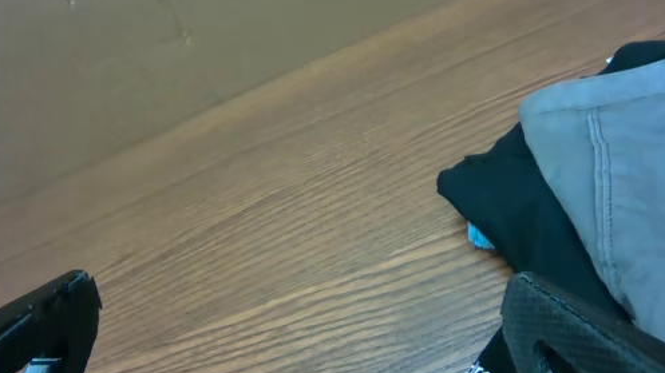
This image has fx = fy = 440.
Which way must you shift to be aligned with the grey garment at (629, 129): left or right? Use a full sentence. Horizontally, the grey garment at (629, 129) is offset from the gripper to the right.
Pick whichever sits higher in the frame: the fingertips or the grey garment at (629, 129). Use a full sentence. The grey garment at (629, 129) is higher in the frame.
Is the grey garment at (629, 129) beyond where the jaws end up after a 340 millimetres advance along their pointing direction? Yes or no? No.
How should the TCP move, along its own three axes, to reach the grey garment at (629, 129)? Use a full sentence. Measured from the fingertips in the gripper's own frame, the grey garment at (629, 129) lies 198 millimetres right, 33 millimetres down and 168 millimetres forward.
